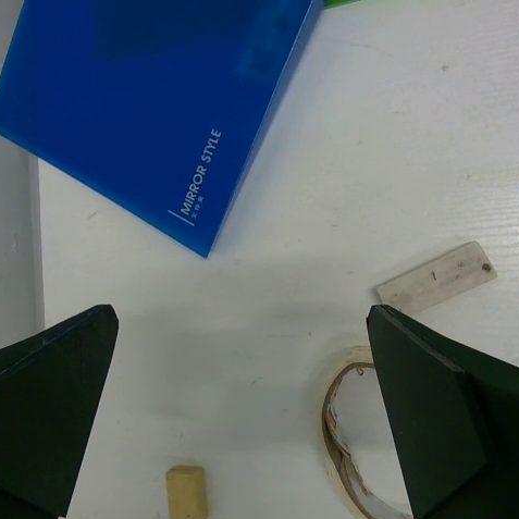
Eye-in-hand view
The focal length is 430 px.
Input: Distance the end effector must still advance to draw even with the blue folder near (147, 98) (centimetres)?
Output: 17.4cm.
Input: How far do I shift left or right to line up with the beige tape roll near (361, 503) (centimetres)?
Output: Right 6.3cm.
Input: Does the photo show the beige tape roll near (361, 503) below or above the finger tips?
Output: Below.
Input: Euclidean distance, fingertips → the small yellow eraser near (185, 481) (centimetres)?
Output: 16.4cm.
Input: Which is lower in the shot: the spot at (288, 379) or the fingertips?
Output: The spot at (288, 379).
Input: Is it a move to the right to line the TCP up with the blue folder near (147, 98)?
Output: Nope.
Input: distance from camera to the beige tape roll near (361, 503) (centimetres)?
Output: 23.2cm.
